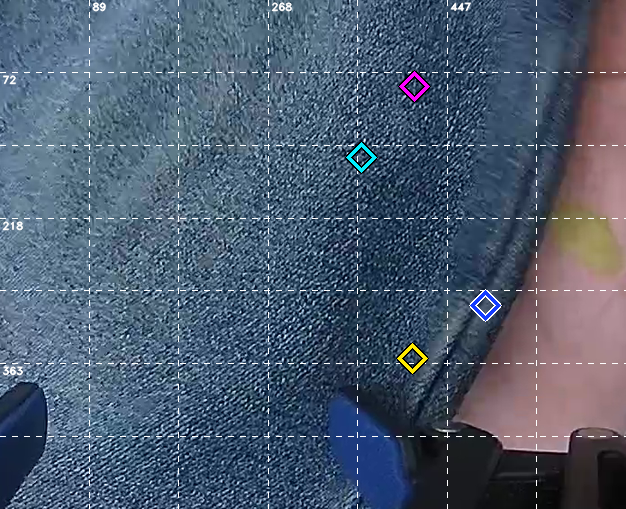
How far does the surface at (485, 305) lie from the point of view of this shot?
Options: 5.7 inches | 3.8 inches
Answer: 5.7 inches
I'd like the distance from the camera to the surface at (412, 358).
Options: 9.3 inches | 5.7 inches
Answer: 5.7 inches
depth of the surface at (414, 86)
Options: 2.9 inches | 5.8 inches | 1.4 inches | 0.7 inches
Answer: 5.8 inches
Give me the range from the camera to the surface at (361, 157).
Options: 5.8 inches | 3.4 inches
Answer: 5.8 inches
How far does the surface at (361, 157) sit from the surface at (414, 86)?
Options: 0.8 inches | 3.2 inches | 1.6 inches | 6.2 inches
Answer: 0.8 inches
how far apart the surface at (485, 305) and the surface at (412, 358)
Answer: 0.8 inches
